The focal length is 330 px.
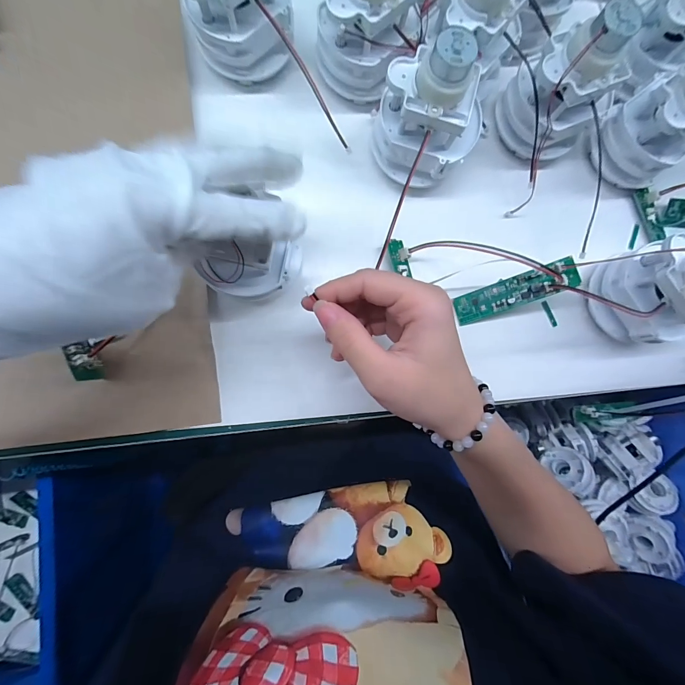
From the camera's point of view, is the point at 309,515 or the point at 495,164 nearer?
the point at 495,164

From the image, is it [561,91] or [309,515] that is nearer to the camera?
[561,91]

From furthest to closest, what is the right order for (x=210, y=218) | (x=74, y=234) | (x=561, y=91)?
(x=561, y=91)
(x=210, y=218)
(x=74, y=234)

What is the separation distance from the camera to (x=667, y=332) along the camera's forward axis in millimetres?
229

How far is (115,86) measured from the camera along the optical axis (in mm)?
317

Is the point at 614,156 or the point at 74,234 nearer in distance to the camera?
the point at 74,234

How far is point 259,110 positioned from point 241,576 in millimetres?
380

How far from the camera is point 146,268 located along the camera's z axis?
12.9 centimetres

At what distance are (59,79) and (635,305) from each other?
1.628 feet

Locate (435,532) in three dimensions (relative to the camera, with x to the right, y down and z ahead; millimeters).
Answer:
(80, 162, 281)

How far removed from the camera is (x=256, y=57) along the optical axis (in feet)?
0.771

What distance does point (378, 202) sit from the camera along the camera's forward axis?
255 mm

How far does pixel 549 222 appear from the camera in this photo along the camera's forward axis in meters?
0.284

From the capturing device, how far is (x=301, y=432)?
0.347 meters

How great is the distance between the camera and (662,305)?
0.709ft

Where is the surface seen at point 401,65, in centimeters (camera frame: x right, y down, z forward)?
(3.6, -17.0, 20.2)

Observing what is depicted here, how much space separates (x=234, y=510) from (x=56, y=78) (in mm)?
422

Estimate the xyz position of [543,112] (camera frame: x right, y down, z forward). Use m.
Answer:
(0.137, -0.157, 0.225)

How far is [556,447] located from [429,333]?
0.546m

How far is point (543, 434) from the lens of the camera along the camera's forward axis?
574 mm

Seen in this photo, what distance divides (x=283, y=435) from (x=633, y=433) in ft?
1.878

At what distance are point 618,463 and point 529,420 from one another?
0.138 m

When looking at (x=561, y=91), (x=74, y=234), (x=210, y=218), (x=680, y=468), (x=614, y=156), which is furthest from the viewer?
(x=680, y=468)
